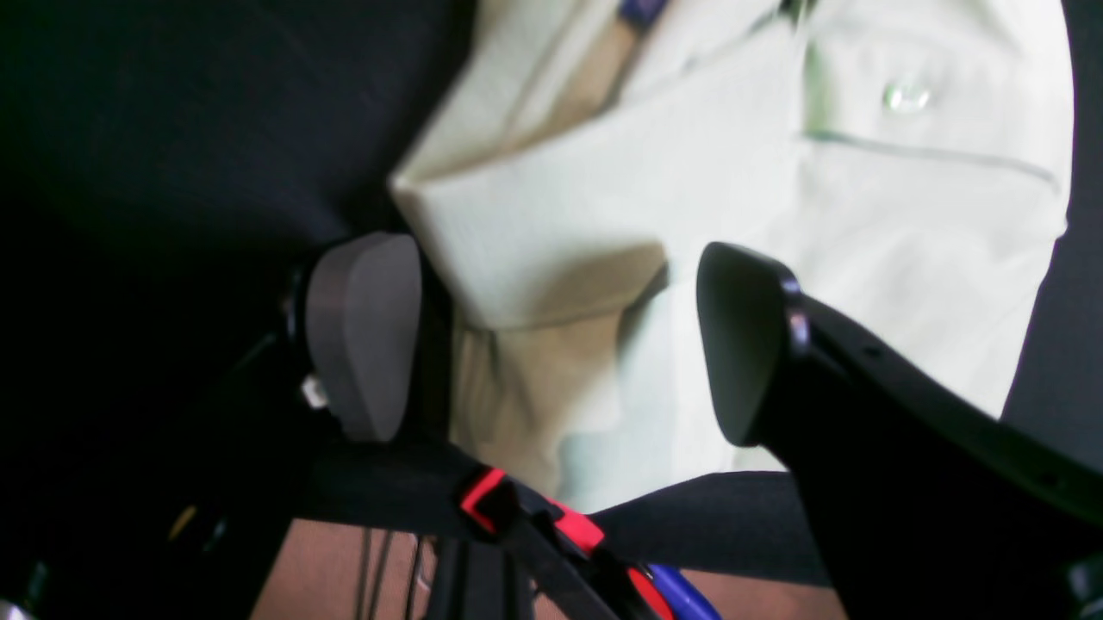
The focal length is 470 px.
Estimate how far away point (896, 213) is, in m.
0.166
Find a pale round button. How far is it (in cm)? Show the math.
Pixel: (906, 93)
Edges: (883, 97), (930, 97)
Apparent span = 930 - 883 = 47 px
Real span: about 1.6 cm
Depth = focal length * real span / apparent span = 470 * 1.6 / 47 = 16.0 cm
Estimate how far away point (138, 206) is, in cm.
14.4
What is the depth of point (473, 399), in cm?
16.3
